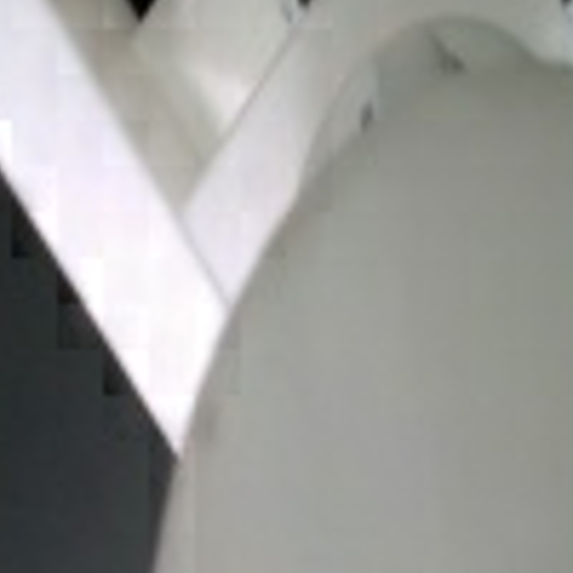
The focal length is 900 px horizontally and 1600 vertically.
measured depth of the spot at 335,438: 7.1 cm
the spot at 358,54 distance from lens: 13.1 cm
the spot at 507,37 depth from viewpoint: 12.8 cm
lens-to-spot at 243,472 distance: 7.3 cm
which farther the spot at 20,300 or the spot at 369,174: The spot at 20,300
